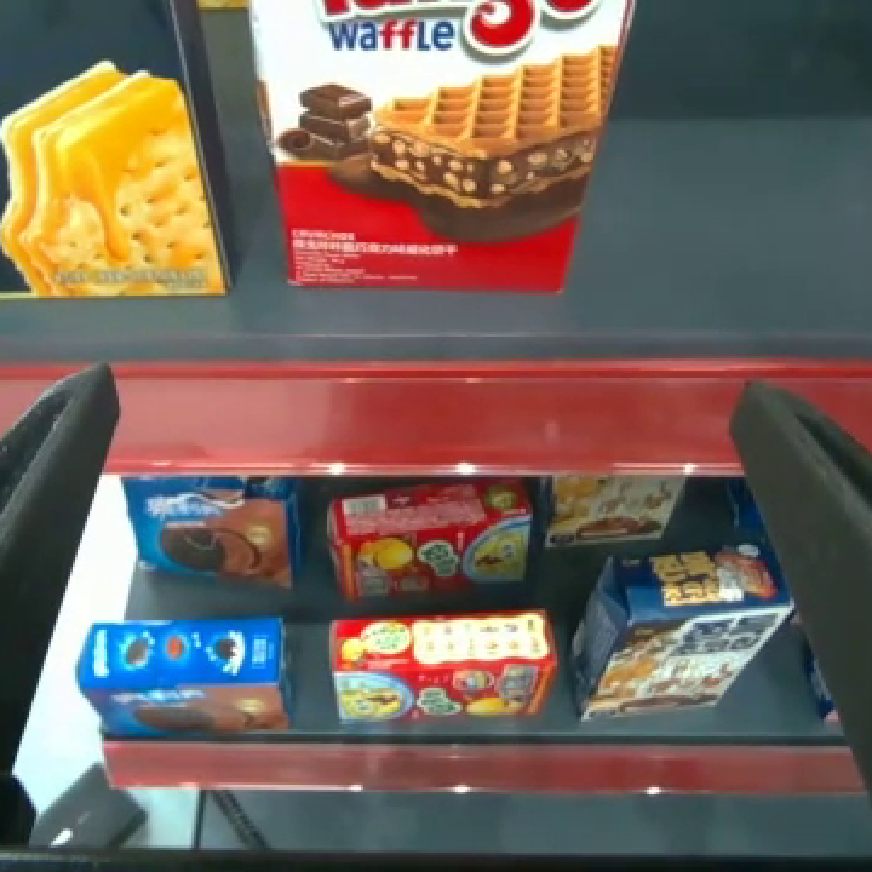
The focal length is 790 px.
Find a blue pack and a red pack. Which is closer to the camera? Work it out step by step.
Blue pack: at (175, 677), depth ≈ 47.6 cm
Red pack: at (434, 536), depth ≈ 53.9 cm
Comparison: 47.6 < 53.9
Closer to the camera: blue pack
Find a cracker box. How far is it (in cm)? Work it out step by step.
Location: (449, 664)
Edges: (335, 672), (556, 661)
Apparent span = sqrt((556 - 335)^2 + (672 - 661)^2) = 221 px
Actual span ≈ 13.3 cm
Depth = focal length * actual span / apparent span = 790 * 13.3 / 221 = 47.5 cm
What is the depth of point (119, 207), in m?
0.230
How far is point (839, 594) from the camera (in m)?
0.097
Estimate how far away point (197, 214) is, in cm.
23.2
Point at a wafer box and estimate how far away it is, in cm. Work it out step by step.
Location: (434, 98)
Edges: (272, 145), (599, 145)
Apparent span = 599 - 272 = 327 px
Actual span ≈ 8.9 cm
Depth = focal length * actual span / apparent span = 790 * 8.9 / 327 = 21.5 cm
